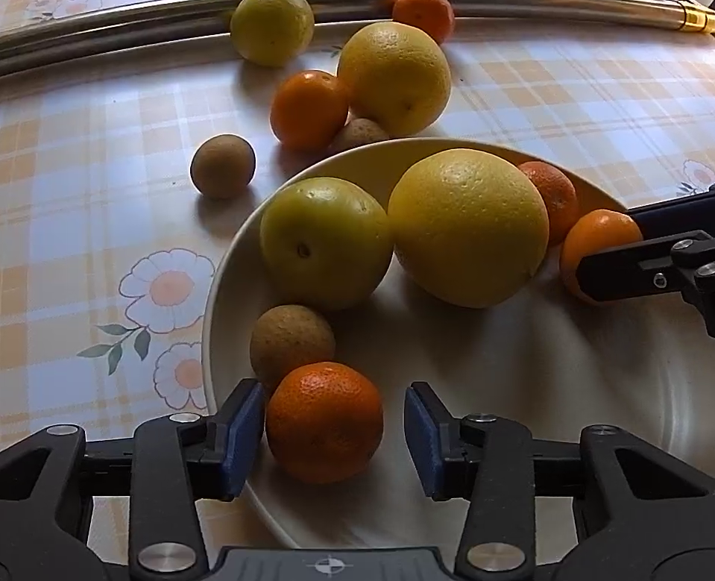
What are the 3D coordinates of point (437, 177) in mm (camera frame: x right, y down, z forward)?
(28, -39, 190)

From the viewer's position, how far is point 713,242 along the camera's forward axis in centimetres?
14.2

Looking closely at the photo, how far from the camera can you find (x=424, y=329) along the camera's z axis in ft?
0.682

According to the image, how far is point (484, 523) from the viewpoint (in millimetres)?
71

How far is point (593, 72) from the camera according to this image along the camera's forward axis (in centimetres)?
35.5

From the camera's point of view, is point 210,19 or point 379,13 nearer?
point 210,19

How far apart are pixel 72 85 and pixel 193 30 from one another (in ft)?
0.266

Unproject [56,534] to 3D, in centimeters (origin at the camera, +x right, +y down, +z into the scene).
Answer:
(-3.9, 3.2, 6.0)

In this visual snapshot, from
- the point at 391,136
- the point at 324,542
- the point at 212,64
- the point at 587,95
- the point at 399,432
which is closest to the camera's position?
the point at 324,542

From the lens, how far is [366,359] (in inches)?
7.73

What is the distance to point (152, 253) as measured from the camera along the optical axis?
0.219m

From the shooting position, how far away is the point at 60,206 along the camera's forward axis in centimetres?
22.7

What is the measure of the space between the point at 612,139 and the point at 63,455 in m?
0.329

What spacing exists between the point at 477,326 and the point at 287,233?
0.083 m

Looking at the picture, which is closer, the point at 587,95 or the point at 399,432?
the point at 399,432

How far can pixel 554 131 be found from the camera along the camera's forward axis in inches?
11.98

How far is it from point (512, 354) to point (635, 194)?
14.5cm

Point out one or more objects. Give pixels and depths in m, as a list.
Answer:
- cream plate (678, 429): 0.191 m
- small brown fruit (291, 347): 0.172 m
